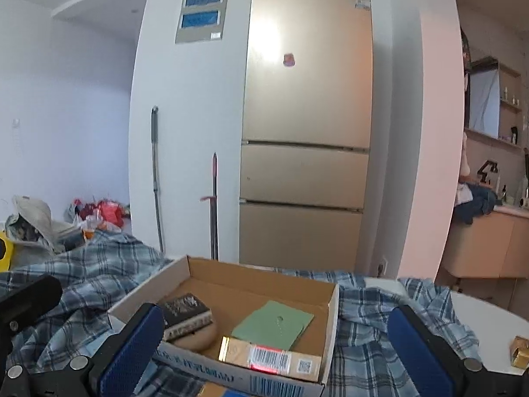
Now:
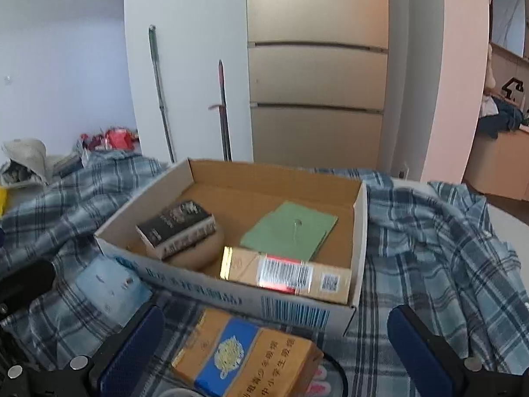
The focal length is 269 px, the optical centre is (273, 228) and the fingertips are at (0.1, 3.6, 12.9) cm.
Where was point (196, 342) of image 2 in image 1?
out of view
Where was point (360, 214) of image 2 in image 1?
[332, 312]
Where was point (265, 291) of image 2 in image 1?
[254, 371]
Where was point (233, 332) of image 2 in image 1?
out of view
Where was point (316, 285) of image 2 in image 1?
[294, 367]
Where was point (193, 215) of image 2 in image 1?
[194, 308]
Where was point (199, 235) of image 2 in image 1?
[198, 325]
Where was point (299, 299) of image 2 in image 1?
[280, 378]
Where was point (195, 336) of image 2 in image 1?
out of view
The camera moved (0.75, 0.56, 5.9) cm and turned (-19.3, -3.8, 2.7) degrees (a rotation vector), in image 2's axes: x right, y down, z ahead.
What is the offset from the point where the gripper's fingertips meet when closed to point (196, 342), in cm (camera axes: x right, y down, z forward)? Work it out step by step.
Same point in image 1: out of view, so can't triangulate
Depth by eye ≈ 15.9 cm
Right of the camera ≈ -5.0 cm
Down from the camera ≈ 7.4 cm
Offset = (right, down, depth) − fingertips = (-5.0, 7.4, 15.9) − (0.1, 3.6, 12.9) = (-5.1, 3.8, 3.0) cm
Between the fingers? no
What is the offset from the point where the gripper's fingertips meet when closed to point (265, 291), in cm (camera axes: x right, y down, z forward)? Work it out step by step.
Same point in image 1: (254, 371)
Lens distortion: too large to triangulate
Depth by eye ≈ 17.6 cm
Right of the camera = (x − centre x) × depth / focal length = (265 − 273) × 17.6 / 269 = -0.5 cm
Down from the camera = (y − centre y) × depth / focal length = (291 − 228) × 17.6 / 269 = 4.1 cm
Offset = (right, down, depth) − fingertips = (-0.5, 4.1, 17.6) − (0.1, 3.6, 12.9) = (-0.6, 0.5, 4.7) cm
Between the fingers? no
